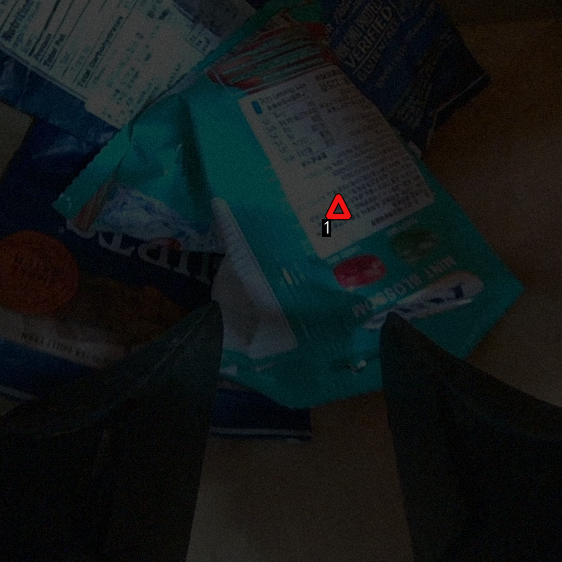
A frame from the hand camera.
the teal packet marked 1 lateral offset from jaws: 0.5 inches right
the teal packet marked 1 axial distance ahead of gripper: 1.5 inches
